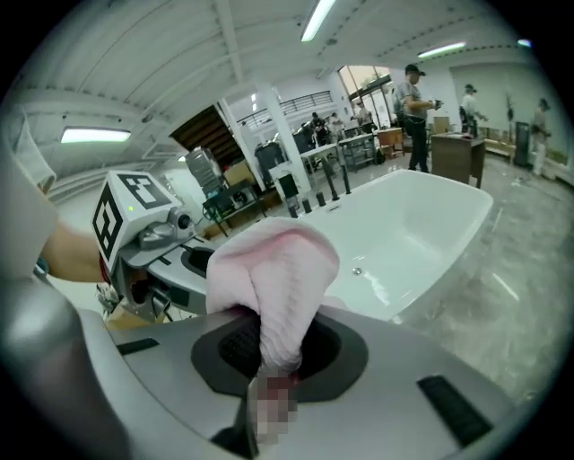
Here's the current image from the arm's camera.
(1) Could you estimate how far the point at (374,163) is from the camera in metres?
Solution: 2.84
(2) Is the separation between the point at (404,259) and the camera under 2 m?
Solution: yes
(3) How far does the point at (338,289) lie from the point of view of this shot in metres?
Solution: 0.87
(4) Distance, the point at (367,142) to the point at (374,163) in metres?
Solution: 0.57
(5) Could you work out the distance between the point at (204,136) and the point at (404,259) in metres?
Solution: 4.67
(6) What depth would a depth sensor at the camera report for the point at (367,142) in metres?
Solution: 2.65
(7) What's the distance from my viewpoint to the point at (204,136) in metres?
Solution: 2.89
(8) Tell me the distance from the viewpoint to the point at (217,137). In metres, please.
Solution: 3.16
